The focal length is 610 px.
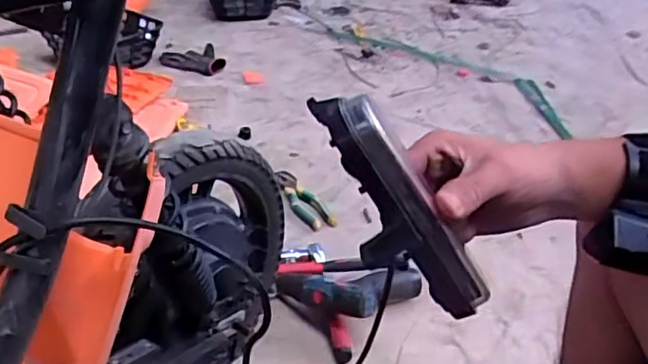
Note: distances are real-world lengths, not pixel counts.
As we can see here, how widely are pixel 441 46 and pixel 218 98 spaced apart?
0.819 meters

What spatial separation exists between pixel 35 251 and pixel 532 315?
0.836m

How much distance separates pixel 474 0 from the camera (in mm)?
2513

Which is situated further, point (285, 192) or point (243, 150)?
point (285, 192)

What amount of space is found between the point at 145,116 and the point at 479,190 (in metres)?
1.239

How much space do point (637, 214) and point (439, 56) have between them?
64.53 inches

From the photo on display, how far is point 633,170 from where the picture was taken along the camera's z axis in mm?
428

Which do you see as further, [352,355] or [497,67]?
[497,67]

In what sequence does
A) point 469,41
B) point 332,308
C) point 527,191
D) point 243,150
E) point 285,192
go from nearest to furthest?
point 527,191
point 243,150
point 332,308
point 285,192
point 469,41

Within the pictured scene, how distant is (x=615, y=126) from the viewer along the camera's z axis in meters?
1.657

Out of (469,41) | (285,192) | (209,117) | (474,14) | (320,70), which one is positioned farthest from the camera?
(474,14)

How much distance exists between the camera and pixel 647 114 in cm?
168.4

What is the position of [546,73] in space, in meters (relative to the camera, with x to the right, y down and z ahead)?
(0.629, -0.307, 1.887)

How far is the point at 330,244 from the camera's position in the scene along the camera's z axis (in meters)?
1.079

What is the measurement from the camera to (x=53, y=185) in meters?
0.357

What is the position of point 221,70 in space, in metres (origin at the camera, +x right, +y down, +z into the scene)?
(-0.310, -0.332, 1.819)

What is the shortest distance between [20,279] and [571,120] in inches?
60.35

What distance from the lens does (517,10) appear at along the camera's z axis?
237.9 centimetres

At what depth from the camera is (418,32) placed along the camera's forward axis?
2.227 meters

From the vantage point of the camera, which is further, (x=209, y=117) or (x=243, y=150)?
(x=209, y=117)

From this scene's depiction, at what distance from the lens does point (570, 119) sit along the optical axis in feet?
5.426

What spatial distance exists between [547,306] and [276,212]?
1.664 ft

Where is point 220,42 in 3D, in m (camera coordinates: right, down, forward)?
(-0.361, -0.477, 2.092)
